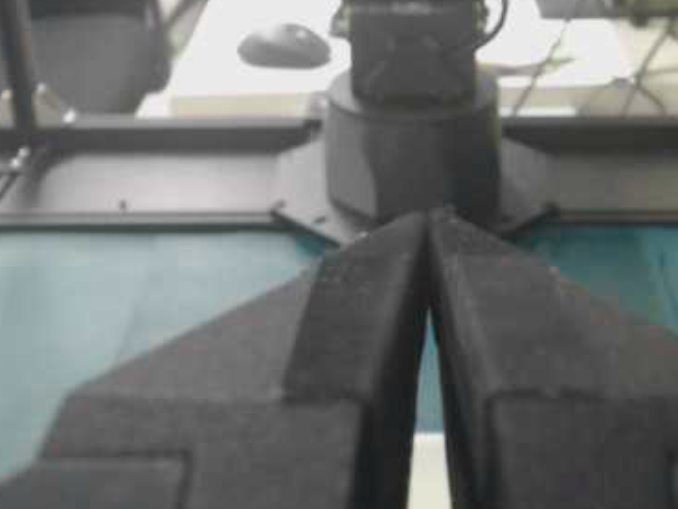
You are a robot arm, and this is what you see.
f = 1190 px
> Does the spot at pixel 351,177 sit beyond the 140 centimeters mark from the camera?
A: Yes
B: No
B: No
> If I drew a straight line from the spot at pixel 158,65 to the spot at pixel 28,276, how long would it be?
A: 213 centimeters
B: 108 centimeters
C: 422 centimeters
D: 836 centimeters
B: 108 centimeters
> Next, the distance between the spot at pixel 293,177 and the spot at pixel 640,133.
A: 121 centimeters
B: 249 centimeters
C: 59 centimeters
D: 29 centimeters
D: 29 centimeters
> The spot at pixel 158,65 nearer to the lens than the spot at pixel 146,199?
A: No
B: Yes
A: No
